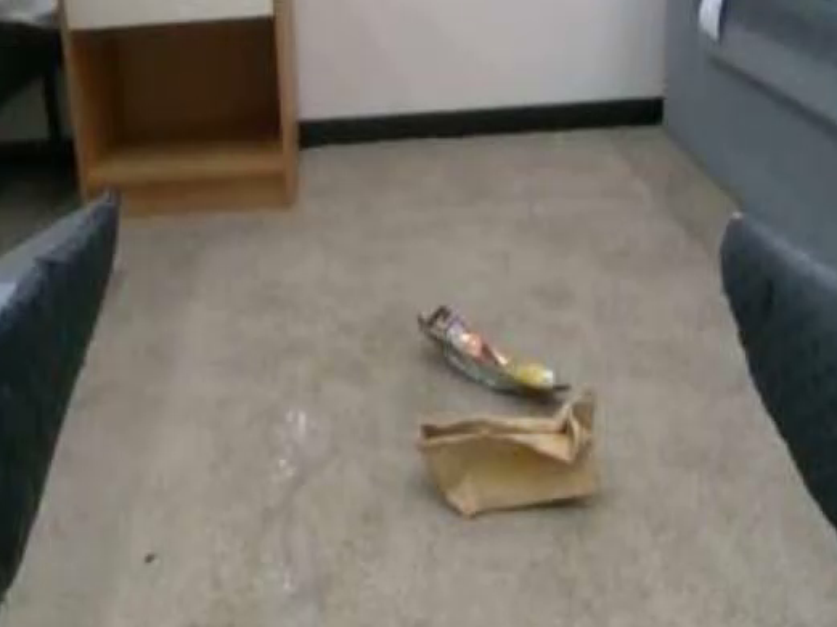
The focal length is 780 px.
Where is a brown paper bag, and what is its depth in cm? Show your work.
Pixel: (490, 463)
Edges: (431, 471), (589, 444)
Apparent size = √((589 - 431)² + (471 - 444)²) = 160 px
True size ≈ 15.9 cm
Distance from the camera = focal length × true size / apparent size = 780 × 15.9 / 160 = 77.5 cm
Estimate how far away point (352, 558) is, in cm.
75.2
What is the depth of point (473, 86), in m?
1.769
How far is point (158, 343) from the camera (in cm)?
110.1
